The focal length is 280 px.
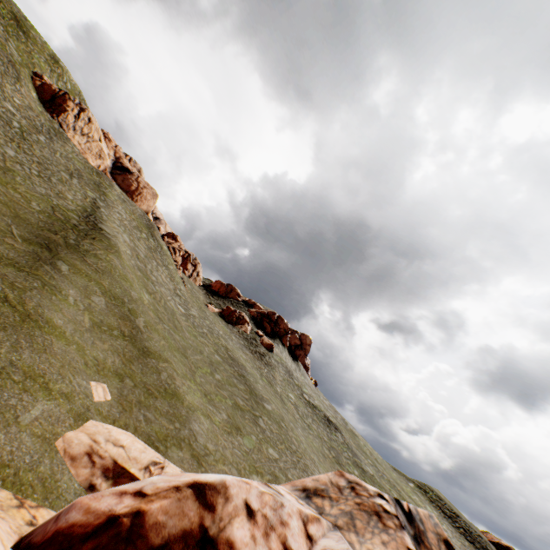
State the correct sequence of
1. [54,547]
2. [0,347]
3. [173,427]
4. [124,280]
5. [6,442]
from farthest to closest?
[124,280]
[173,427]
[0,347]
[6,442]
[54,547]

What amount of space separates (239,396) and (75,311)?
1537 centimetres

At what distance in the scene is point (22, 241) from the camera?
15.1 m

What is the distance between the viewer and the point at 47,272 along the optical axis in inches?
570

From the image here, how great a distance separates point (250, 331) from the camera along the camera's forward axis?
168 feet

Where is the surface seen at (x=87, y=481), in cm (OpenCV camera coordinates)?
(-566, 623, 835)

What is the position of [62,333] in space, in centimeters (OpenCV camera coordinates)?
(-931, 255, 1212)

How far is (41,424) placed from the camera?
844 cm

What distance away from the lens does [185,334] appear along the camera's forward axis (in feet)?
88.3

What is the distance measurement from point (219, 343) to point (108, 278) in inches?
722

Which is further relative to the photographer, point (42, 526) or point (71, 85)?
point (71, 85)

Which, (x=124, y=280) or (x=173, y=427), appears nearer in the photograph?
(x=173, y=427)

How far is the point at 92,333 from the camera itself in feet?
46.8

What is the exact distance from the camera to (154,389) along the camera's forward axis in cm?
1494

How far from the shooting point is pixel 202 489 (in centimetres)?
539

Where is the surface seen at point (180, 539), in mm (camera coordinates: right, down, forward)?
(-1604, 4461, 4684)

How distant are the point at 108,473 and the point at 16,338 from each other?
567 centimetres

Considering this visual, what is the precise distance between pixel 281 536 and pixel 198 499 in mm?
2386

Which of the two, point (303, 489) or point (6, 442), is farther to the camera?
point (303, 489)

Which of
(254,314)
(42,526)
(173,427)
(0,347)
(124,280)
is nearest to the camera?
(42,526)

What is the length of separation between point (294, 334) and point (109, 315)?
55969 mm

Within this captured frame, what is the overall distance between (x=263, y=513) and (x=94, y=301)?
596 inches

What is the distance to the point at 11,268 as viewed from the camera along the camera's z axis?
1271 cm
